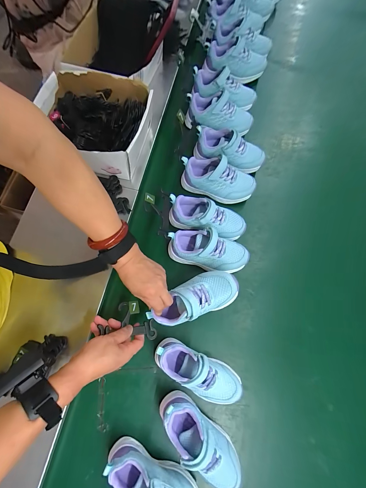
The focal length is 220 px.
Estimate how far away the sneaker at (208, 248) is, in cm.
44.6
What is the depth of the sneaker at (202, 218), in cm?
46.5
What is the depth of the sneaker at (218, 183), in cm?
48.2
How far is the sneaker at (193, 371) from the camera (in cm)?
38.5
